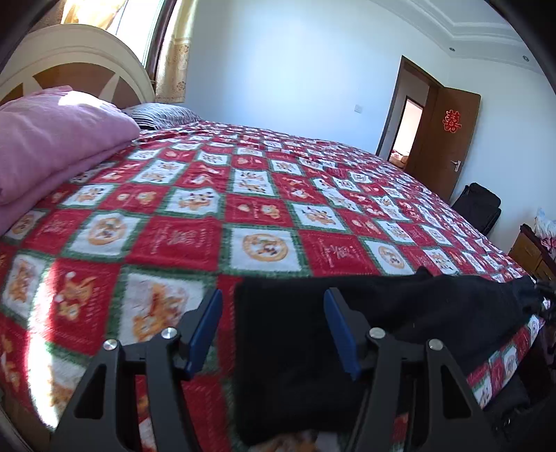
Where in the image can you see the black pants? (x=399, y=313)
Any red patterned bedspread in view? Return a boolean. true
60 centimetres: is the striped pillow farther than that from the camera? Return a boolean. true
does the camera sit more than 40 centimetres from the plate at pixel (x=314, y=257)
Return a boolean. plate not visible
